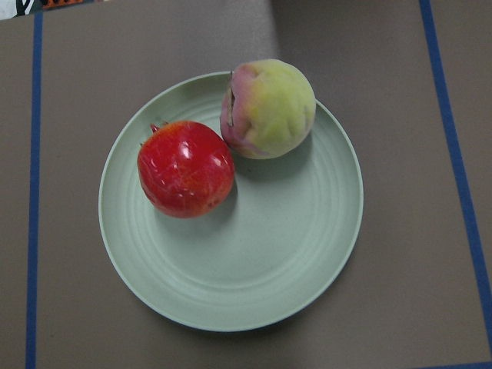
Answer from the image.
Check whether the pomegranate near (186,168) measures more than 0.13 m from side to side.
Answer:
Nope
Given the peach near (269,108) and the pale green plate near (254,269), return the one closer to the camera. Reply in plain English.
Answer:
Of the peach near (269,108) and the pale green plate near (254,269), the one in front from the camera's view is the peach.
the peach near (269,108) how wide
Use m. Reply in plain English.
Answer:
The width of the peach near (269,108) is 0.075 m.
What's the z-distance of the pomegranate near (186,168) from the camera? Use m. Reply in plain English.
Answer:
Along the camera's viewing axis, the pomegranate near (186,168) is 0.270 m out.
